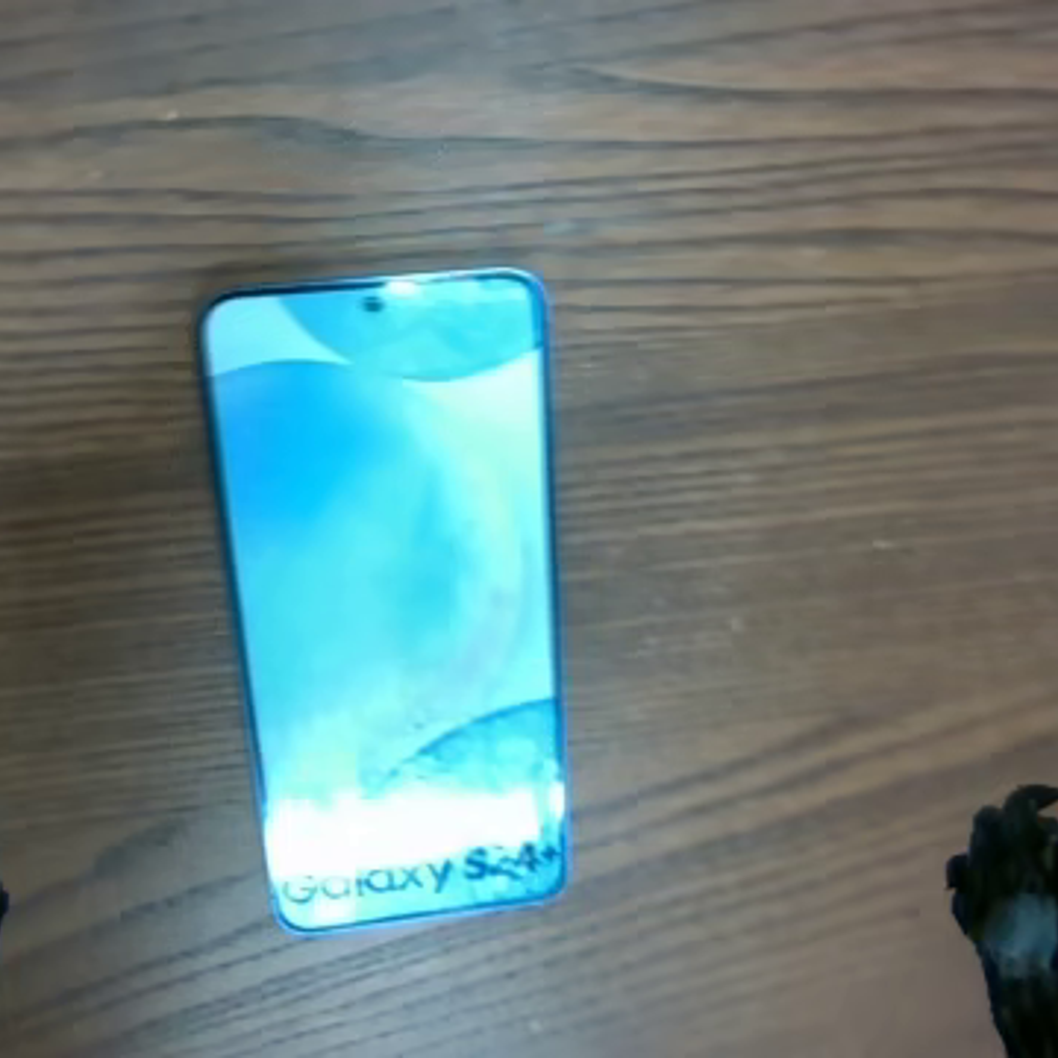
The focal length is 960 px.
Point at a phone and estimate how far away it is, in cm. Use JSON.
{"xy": [374, 371], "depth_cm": 20.6}
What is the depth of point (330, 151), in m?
0.203
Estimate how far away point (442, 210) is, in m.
0.209
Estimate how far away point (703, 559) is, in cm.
23.8
